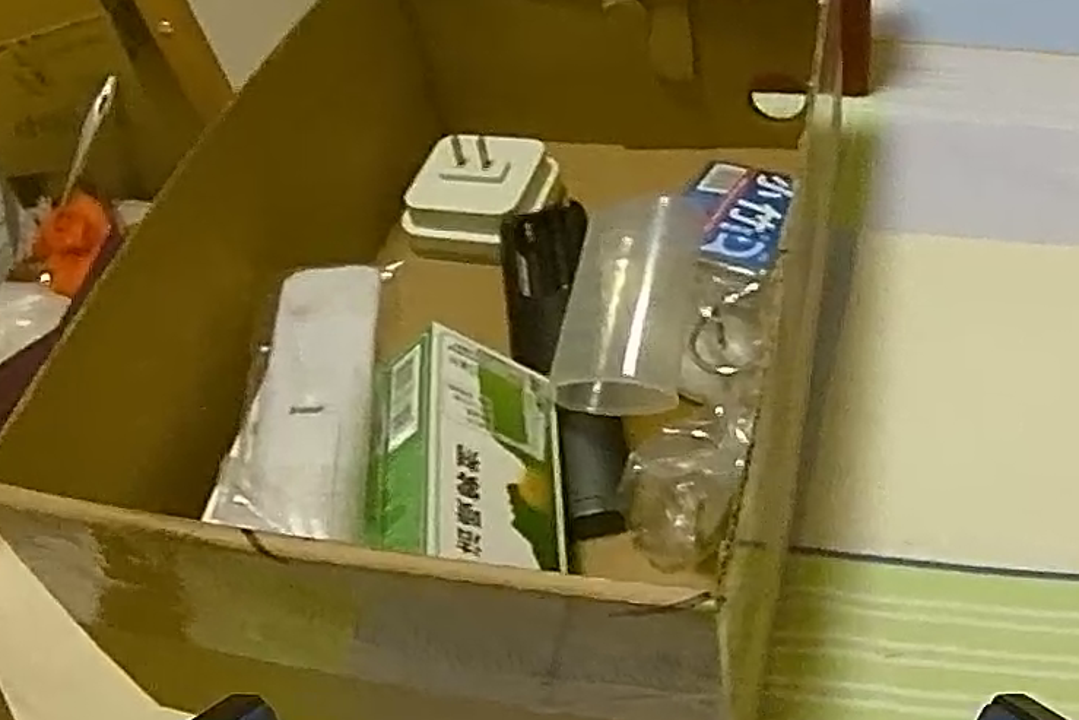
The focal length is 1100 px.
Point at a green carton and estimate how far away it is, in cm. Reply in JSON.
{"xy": [462, 462], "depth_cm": 34.1}
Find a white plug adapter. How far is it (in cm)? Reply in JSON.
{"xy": [476, 192], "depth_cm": 47.6}
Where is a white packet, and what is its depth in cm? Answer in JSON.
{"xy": [316, 396], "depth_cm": 35.0}
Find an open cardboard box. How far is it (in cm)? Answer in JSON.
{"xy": [389, 644], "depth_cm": 26.2}
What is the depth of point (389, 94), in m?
0.487
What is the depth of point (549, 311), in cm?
42.7
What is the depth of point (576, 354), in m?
0.376
